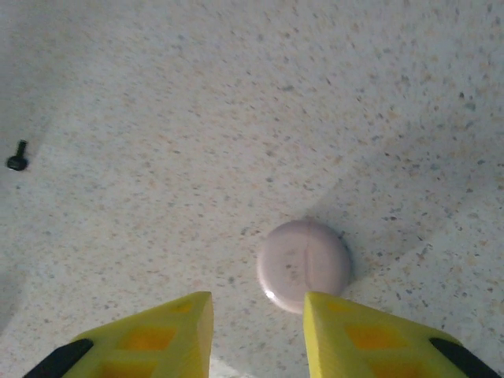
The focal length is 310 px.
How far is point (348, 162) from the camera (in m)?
0.177
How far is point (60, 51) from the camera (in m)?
0.312
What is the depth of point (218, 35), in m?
0.231
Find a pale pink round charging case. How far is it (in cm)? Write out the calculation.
Location: (304, 264)
Opposite edges: (260, 285), (344, 243)
Apparent size = sqrt((344 - 260)^2 + (285 - 243)^2) = 94 px
Actual size: about 5.1 cm
Distance from the camera = focal length * actual size / apparent size = 310 * 5.1 / 94 = 16.8 cm
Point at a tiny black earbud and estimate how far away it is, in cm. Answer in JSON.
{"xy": [16, 156], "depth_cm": 30.2}
